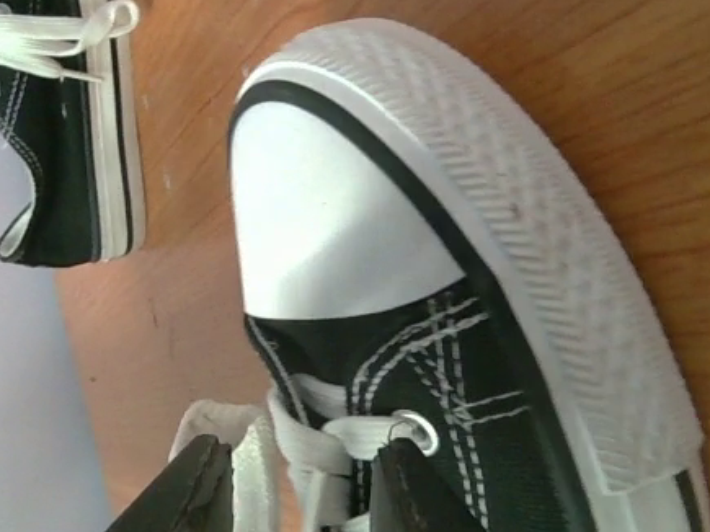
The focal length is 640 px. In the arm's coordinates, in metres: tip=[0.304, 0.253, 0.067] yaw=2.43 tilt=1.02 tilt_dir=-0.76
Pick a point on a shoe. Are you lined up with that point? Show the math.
Shoe: pixel (443, 297)
Spot straight below the gripper: (433, 419)
Error right in the image: about -0.003 m
Error up in the image: about 0.021 m
Image right, in the arm's axes = (cos(yaw), sin(yaw)) = (cos(2.43), sin(2.43)) = (-0.757, 0.653)
Image up, in the arm's axes = (-sin(yaw), cos(yaw)) = (-0.653, -0.757)
Move = error right * image right + error up * image up = -0.003 * (-0.757, 0.653) + 0.021 * (-0.653, -0.757) = (-0.011, -0.018) m
Target = tip + move = (0.304, 0.253) + (-0.011, -0.018) = (0.293, 0.235) m
Length of the move = sqrt((-0.011)^2 + (-0.018)^2) = 0.021 m
Lined up (within 0.02 m)? 0.021 >= 0.02, so no
